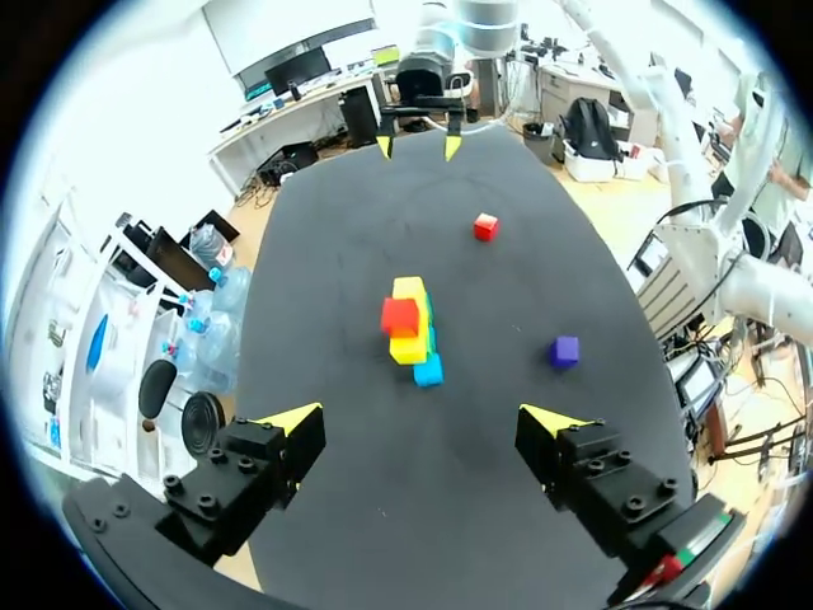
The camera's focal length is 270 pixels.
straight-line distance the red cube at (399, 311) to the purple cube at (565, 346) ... 8.1 inches
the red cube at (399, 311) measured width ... 1.4 inches
